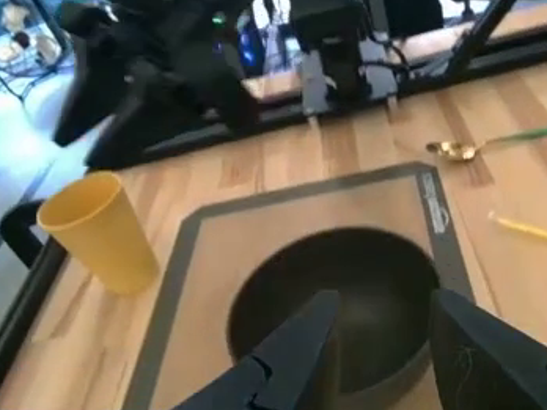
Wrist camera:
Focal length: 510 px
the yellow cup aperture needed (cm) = 6.9
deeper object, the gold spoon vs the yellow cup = gold spoon
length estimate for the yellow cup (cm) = 12.3
